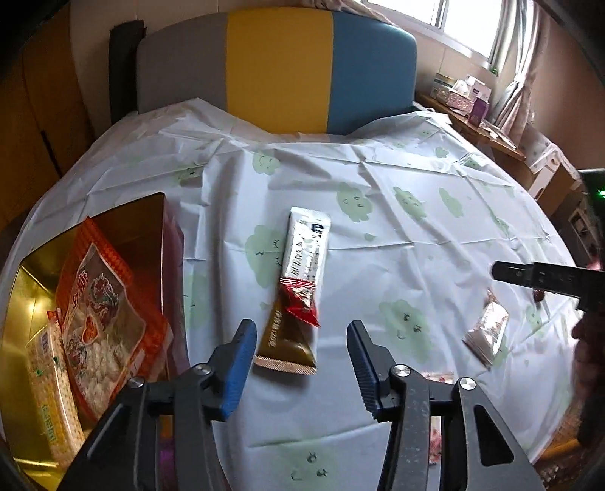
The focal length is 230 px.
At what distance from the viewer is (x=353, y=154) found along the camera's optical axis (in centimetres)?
35.4

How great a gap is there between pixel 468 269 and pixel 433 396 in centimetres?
25.0

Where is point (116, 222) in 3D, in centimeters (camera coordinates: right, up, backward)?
(-19.7, 4.4, -18.8)

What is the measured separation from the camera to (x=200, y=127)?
433 millimetres

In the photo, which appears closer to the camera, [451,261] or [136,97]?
[451,261]

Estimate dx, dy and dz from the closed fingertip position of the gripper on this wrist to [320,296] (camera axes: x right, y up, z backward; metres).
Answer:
(0.017, 0.006, -0.069)

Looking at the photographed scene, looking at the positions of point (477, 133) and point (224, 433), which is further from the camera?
point (477, 133)

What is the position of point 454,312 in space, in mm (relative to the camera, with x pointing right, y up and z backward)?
(163, -53, -205)

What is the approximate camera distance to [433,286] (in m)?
0.222

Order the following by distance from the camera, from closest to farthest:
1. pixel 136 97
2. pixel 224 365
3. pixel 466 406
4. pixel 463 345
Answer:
pixel 466 406, pixel 224 365, pixel 463 345, pixel 136 97

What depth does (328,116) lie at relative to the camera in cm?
75.3

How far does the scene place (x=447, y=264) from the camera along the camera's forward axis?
24.2 centimetres

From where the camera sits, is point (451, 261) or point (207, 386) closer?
point (207, 386)

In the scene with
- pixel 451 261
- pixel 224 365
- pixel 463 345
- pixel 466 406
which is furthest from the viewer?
pixel 451 261

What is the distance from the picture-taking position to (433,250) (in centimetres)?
25.1

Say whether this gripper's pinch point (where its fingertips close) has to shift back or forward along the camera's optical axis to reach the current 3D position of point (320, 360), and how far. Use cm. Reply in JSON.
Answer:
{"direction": "forward", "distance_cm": 3.9}

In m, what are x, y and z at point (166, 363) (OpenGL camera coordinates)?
(-0.077, -0.057, -0.108)

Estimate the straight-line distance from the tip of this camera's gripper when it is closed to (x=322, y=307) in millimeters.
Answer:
69

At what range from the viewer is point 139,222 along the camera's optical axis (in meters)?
0.201

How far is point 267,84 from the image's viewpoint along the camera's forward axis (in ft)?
2.097

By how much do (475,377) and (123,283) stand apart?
332 mm

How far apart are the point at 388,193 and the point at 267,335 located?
9.95 inches

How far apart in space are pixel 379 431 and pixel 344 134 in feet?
3.088

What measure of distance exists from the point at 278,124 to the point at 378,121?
38.5 cm

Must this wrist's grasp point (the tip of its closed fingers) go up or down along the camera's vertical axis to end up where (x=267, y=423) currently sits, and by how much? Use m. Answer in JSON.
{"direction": "down", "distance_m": 0.079}

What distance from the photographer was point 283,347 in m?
0.161

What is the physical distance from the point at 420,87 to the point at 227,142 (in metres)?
1.232
